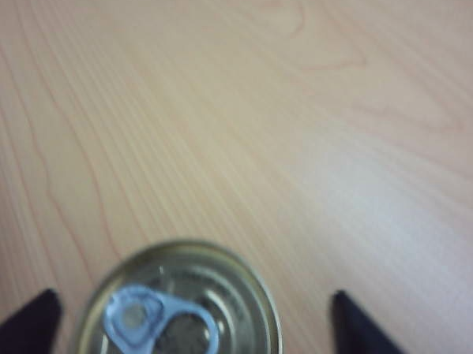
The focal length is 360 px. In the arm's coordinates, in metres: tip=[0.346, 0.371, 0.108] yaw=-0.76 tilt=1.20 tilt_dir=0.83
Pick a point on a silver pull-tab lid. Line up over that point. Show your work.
Silver pull-tab lid: pixel (183, 307)
Spot straight below the gripper: (211, 338)
Error right in the image ≈ -0.010 m
Error up in the image ≈ 0.009 m
Image right, in the arm's axes = (cos(yaw), sin(yaw)) = (cos(-0.76), sin(-0.76)) = (0.725, -0.689)
Image up, in the arm's axes = (-sin(yaw), cos(yaw)) = (0.689, 0.725)
Move = error right * image right + error up * image up = -0.010 * (0.725, -0.689) + 0.009 * (0.689, 0.725) = (-0.001, 0.013) m
Goal = tip + move = (0.346, 0.371) + (-0.001, 0.013) = (0.345, 0.384) m
Length of the move = sqrt((-0.001)^2 + 0.013^2) = 0.013 m
Lined up to begin with (within 0.02 m)? 0.013 < 0.02, so yes
